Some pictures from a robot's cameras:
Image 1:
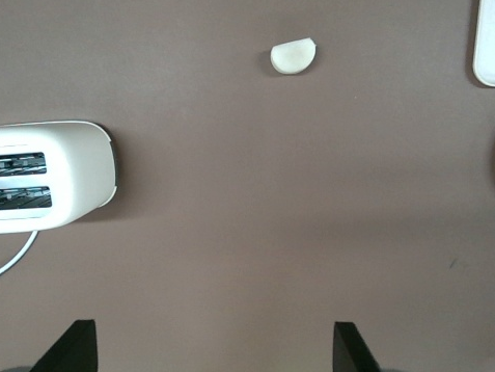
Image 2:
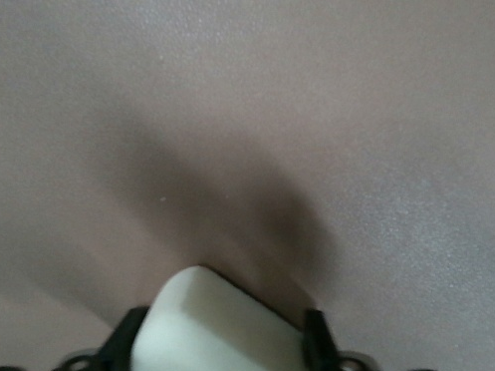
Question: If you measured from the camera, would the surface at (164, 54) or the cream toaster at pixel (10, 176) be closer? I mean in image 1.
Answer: the cream toaster at pixel (10, 176)

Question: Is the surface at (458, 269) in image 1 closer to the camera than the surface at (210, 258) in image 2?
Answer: no

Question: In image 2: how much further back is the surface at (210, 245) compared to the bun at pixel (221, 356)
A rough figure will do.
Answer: roughly 3 centimeters

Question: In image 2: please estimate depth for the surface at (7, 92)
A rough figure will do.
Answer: roughly 13 centimeters

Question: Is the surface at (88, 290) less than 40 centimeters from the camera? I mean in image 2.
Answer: yes

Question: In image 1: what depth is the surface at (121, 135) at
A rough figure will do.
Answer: roughly 62 centimeters

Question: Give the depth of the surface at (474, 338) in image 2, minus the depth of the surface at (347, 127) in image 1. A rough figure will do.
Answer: -46 centimeters

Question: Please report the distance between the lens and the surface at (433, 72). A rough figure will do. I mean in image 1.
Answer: roughly 60 centimeters

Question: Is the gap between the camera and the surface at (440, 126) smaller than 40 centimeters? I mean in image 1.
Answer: no

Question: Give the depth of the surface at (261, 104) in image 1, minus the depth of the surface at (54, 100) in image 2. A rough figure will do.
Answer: 48 centimeters

